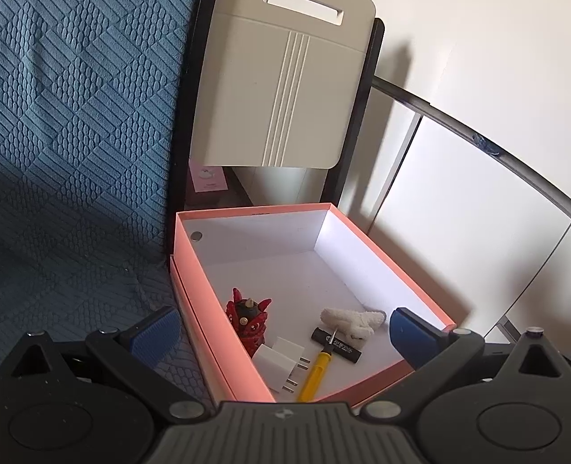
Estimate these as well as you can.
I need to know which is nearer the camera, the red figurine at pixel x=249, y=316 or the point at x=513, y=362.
The point at x=513, y=362
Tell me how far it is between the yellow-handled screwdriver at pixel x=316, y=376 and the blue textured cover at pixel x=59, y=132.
49.4 centimetres
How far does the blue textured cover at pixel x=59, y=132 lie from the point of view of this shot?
37.5 centimetres
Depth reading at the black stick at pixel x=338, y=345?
49.0 centimetres
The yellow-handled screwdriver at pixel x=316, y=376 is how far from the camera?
42.6 centimetres
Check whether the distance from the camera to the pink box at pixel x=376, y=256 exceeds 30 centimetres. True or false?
True
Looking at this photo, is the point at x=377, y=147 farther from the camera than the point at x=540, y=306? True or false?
True
